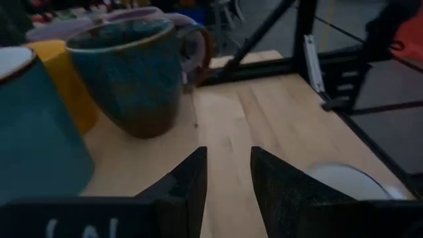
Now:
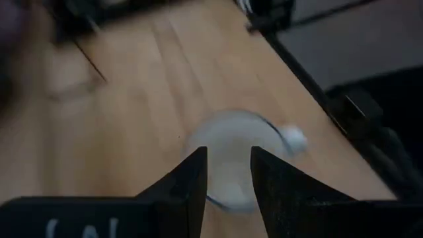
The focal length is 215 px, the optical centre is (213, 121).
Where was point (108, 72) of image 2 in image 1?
[201, 120]
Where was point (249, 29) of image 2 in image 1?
[323, 106]
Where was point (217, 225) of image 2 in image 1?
out of view
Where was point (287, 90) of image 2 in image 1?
[362, 161]
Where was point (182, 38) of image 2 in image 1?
[263, 104]
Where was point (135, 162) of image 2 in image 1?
[221, 195]
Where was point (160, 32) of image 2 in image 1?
[244, 97]
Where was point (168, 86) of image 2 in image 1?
[251, 139]
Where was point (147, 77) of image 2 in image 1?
[233, 129]
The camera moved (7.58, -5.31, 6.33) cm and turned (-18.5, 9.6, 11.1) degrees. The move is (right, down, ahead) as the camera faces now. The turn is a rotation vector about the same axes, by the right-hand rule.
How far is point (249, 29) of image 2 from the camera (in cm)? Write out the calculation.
In image 1: (323, 106)
Lens distortion: small
Without the rotation = (323, 106) rotated by (18.5, -9.6, -11.1) degrees = (277, 17)
Shift in x = 277 − 249 = 28 px
Pixels from centre = 277 − 213 = 64 px
Depth = (focal length × move right − pixels from centre × move ahead) / shift = (215 × 7.58 − 64 × 6.33) / 28 = (1629.7 − 405.12) / 28 = 1224.58 / 28 = 43.7 cm
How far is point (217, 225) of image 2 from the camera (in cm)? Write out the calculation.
In image 1: out of view, so can't triangulate
Depth by eye ≈ 25.0 cm
